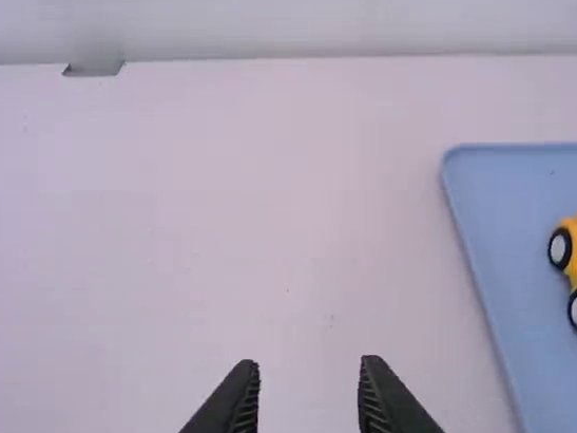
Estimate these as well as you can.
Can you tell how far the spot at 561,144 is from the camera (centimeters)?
I'd estimate 35.8 cm.
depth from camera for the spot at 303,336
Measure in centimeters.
About 26.1 cm from the camera.
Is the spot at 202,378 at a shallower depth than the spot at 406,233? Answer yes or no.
yes
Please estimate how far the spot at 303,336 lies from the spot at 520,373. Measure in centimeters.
About 13.1 cm.
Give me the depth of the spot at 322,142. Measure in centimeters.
Somewhere near 39.1 cm.
